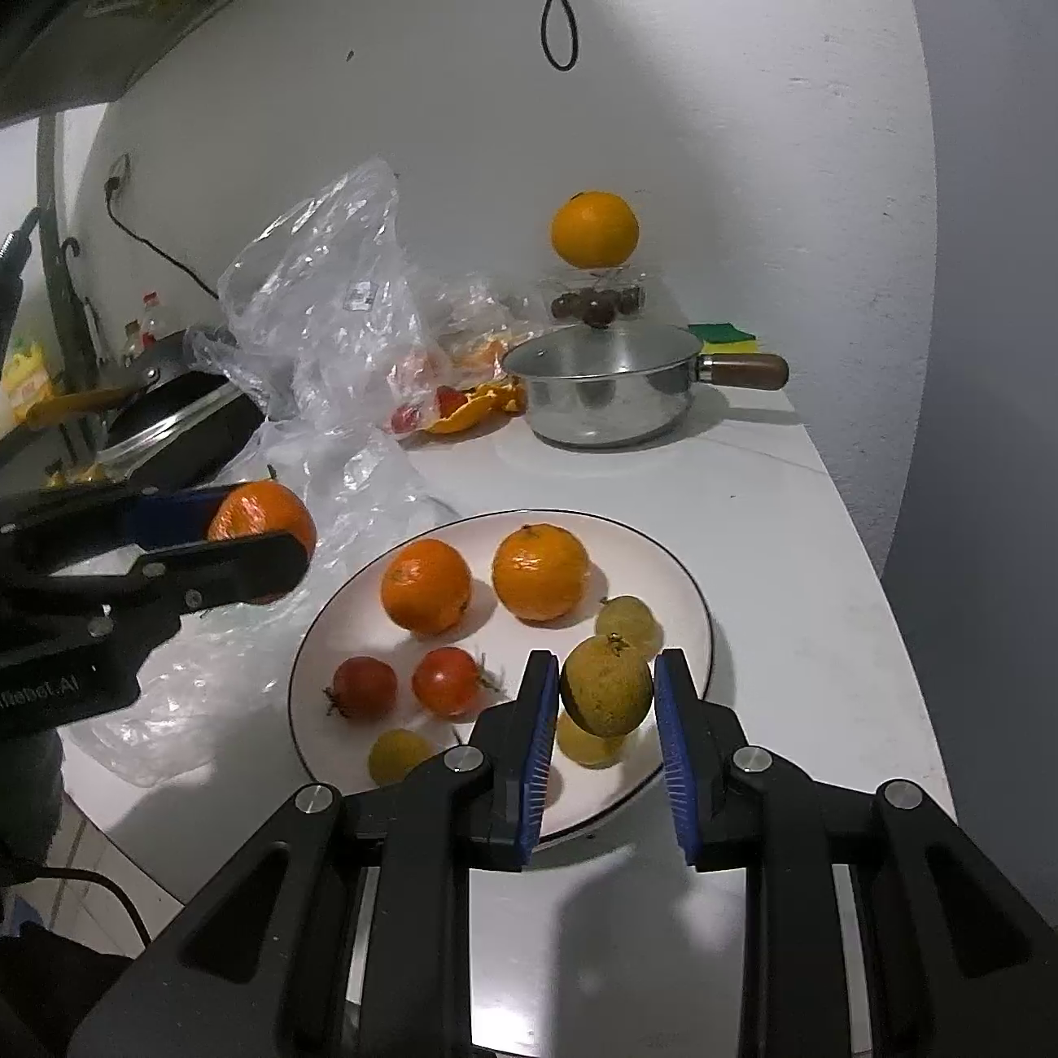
If the brown handle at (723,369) and the small yellow-green round fruit at (605,681) were slid sideways until both sat on one line of sight from the camera, which would be hidden behind the other, the brown handle or the small yellow-green round fruit at (605,681)?
Answer: the brown handle
From the camera's view, which side of the brown handle should you push, right or left, to slide it toward the large orange at (541,563)?
Answer: right
If a reach ended at the brown handle instead of the large orange at (541,563), which way must the arm go to fix it, left or right?
Answer: left
With only the camera's flash as light, would the small yellow-green round fruit at (605,681) receive less flash light than the large orange at (541,563)?
Answer: no
Does the brown handle fail to be farther from the lens than the large orange at (541,563)?
Answer: no
